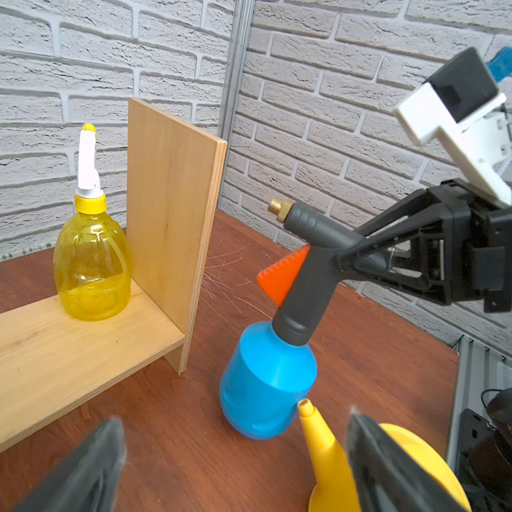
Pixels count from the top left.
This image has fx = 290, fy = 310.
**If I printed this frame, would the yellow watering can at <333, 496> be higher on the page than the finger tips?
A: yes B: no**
B

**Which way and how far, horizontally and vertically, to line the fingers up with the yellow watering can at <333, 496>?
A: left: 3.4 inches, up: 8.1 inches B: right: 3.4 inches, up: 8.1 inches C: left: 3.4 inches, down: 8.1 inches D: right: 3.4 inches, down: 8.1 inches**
D

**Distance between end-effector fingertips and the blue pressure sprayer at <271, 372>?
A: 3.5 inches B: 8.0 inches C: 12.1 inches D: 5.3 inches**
B

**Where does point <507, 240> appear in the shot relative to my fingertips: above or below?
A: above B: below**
A

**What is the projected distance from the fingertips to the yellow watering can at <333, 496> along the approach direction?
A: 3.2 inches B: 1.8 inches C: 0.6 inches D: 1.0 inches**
A

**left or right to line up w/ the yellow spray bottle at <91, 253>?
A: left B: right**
A

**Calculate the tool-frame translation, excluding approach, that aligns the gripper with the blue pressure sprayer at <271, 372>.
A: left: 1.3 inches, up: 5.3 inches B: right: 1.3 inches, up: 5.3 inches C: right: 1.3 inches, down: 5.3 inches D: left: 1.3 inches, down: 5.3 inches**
C

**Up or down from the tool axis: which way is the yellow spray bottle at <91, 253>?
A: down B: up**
A

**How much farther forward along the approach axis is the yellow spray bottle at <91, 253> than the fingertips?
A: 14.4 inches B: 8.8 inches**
B

